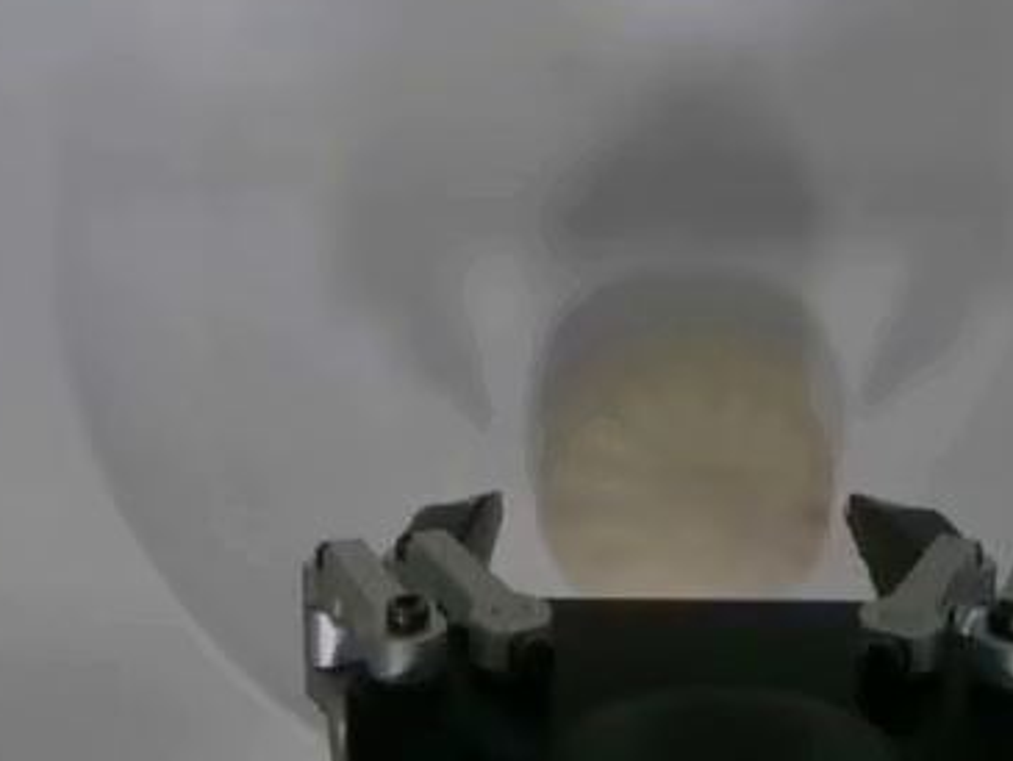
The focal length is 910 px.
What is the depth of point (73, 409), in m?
0.255
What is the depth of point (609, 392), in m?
0.256
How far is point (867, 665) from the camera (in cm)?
14.8
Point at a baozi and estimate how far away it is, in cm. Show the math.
Position in the image: (686, 437)
Endpoints: (531, 434), (839, 434)
Apparent span = 839 - 531 = 308 px
Physical span ≈ 9.0 cm
Distance = focal length · physical span / apparent span = 910 · 9.0 / 308 = 26.6 cm
